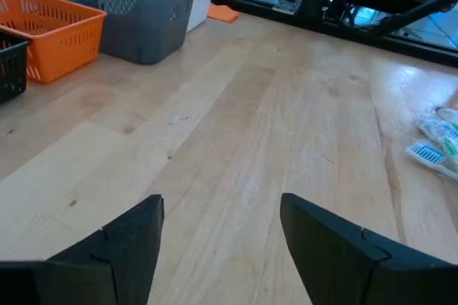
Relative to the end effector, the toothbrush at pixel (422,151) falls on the right.
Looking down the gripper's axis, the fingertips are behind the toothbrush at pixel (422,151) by 16.0 cm.
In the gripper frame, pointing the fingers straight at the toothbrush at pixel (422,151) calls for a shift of 21.7 cm right and 3.3 cm down.
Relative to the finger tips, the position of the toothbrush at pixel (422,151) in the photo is higher.
